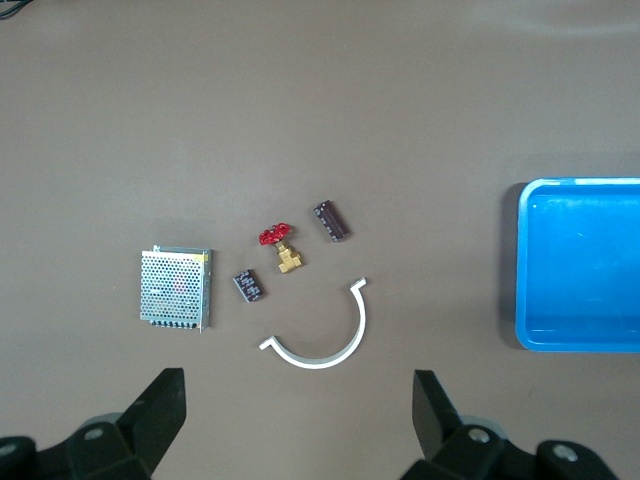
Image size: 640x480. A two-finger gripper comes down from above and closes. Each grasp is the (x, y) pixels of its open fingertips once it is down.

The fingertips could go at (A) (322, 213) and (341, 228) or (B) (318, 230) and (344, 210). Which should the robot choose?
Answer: B

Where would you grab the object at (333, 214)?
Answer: [[319, 229], [344, 213]]

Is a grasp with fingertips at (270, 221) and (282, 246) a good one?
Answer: Yes

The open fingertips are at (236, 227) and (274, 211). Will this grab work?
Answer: No

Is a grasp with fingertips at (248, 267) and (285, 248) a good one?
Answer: No

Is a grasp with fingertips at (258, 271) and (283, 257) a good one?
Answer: No

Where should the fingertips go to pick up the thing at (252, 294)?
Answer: [[238, 292], [262, 277]]

